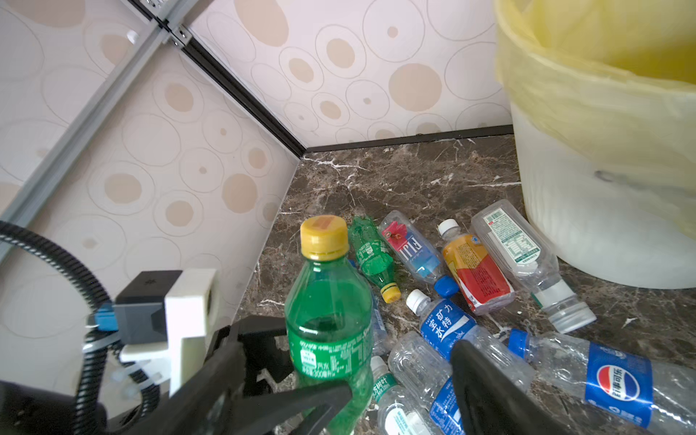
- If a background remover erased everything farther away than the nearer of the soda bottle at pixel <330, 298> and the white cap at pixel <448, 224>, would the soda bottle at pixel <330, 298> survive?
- yes
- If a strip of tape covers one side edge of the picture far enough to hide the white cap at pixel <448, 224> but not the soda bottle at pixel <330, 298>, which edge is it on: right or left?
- right
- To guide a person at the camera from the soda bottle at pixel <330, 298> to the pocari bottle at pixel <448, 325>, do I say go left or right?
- right
